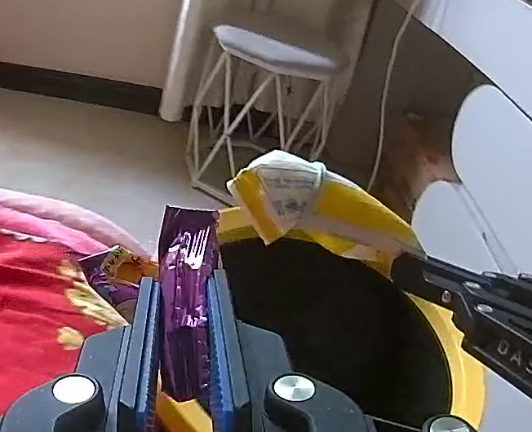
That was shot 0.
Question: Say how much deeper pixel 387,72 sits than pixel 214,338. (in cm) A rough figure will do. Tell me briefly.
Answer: It's 138cm deeper.

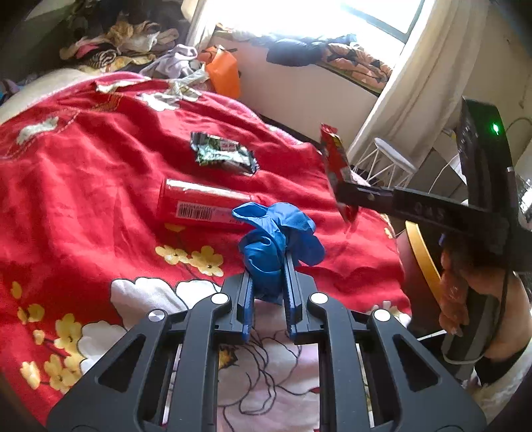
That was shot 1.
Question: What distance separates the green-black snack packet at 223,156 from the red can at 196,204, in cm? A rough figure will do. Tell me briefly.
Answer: I'd say 8cm.

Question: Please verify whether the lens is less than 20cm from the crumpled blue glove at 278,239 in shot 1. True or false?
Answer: True

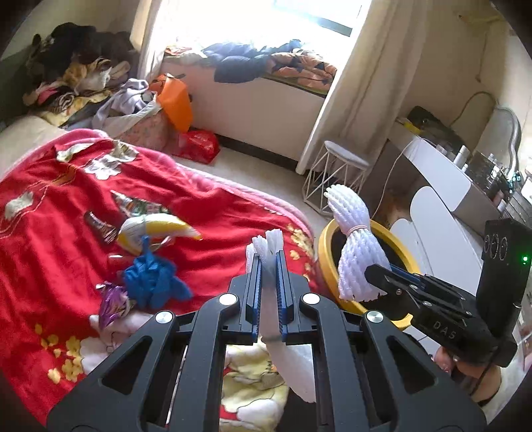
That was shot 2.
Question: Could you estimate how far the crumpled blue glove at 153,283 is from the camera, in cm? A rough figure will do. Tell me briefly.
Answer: It's about 19cm away.

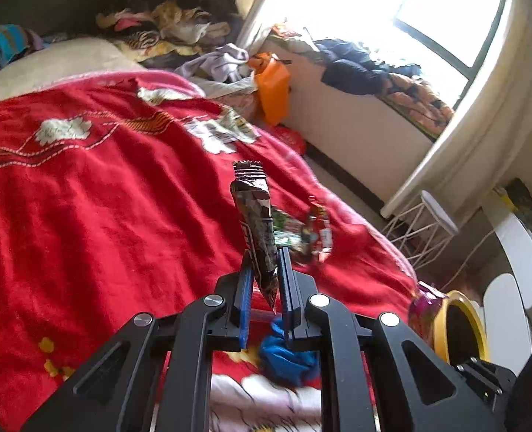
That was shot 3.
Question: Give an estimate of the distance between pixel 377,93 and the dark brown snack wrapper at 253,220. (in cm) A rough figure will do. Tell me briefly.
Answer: That's roughly 145cm.

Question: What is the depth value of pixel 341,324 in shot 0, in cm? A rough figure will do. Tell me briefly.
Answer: I'd say 47cm.

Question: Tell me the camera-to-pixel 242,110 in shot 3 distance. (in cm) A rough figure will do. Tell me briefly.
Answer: Approximately 124cm.

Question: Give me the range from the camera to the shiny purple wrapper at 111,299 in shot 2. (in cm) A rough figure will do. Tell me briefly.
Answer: Around 14cm.

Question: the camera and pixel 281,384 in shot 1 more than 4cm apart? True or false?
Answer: True

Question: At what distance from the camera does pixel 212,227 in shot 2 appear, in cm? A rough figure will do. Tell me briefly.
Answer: About 33cm.

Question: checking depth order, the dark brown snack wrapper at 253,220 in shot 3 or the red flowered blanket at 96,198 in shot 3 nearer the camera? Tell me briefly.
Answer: The dark brown snack wrapper is nearer the lens.

